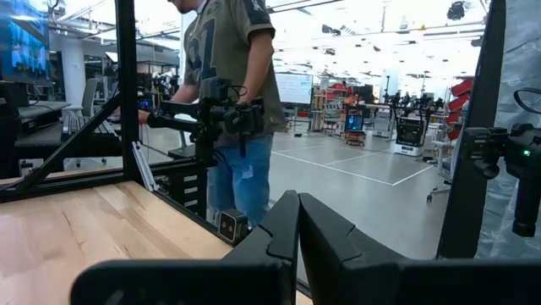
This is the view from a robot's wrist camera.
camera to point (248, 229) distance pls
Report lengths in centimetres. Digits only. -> 47.3
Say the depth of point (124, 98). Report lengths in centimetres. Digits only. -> 72.6
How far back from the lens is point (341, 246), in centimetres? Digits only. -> 6.4
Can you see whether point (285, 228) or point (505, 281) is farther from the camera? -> point (285, 228)
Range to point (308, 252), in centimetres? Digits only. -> 8.5
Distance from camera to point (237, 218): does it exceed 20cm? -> yes
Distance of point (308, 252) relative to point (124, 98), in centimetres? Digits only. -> 78.1
